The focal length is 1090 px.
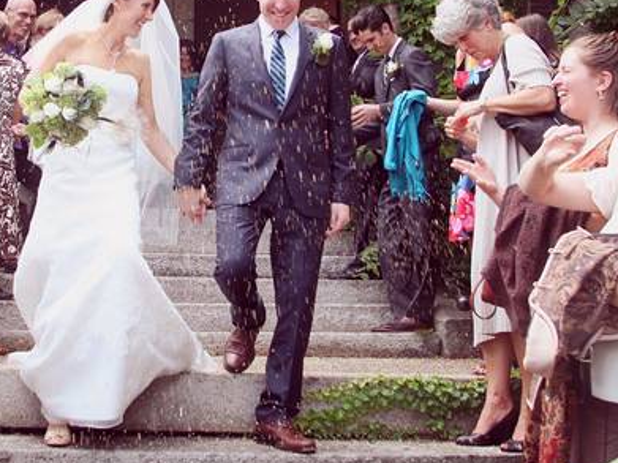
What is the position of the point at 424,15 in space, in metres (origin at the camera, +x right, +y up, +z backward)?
(1.02, 1.94, -9.81)

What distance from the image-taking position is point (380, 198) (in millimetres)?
7175

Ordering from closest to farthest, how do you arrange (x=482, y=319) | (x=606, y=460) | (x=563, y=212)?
1. (x=606, y=460)
2. (x=563, y=212)
3. (x=482, y=319)

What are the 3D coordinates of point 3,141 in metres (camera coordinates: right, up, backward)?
(-1.77, 0.52, -6.17)

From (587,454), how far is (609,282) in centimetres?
57

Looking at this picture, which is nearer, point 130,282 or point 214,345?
point 130,282

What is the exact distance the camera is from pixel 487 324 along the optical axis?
194 inches

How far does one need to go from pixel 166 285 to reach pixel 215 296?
0.33m

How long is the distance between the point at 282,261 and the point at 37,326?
111 cm

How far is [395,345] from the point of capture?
6410 mm

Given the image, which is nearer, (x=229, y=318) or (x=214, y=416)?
(x=214, y=416)

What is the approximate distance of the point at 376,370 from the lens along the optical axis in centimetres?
557

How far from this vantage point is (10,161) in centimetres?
623

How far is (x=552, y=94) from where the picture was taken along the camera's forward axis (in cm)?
498

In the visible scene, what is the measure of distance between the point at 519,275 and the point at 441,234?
2759 mm

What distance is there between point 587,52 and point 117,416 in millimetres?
2303

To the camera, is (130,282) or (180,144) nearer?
(130,282)

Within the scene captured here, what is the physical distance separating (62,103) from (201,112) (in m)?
0.63

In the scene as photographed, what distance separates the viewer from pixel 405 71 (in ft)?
23.0

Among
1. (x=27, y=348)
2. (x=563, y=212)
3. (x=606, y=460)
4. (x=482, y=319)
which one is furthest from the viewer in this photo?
(x=27, y=348)

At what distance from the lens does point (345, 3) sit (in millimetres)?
10343

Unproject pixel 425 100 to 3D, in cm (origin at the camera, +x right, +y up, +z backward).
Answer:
(66, 75, -625)

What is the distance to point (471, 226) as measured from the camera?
5.95 m
